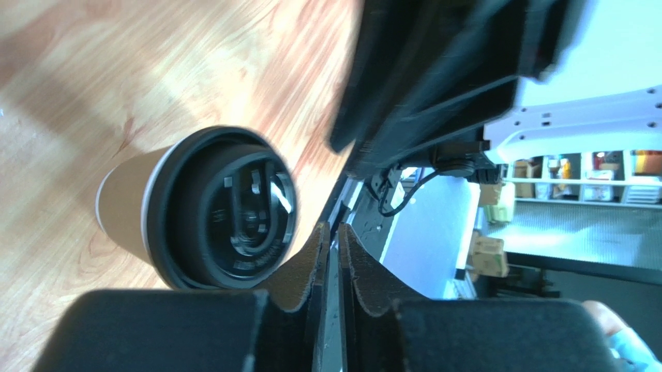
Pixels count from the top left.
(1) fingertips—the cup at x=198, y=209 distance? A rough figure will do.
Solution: 0.06 m
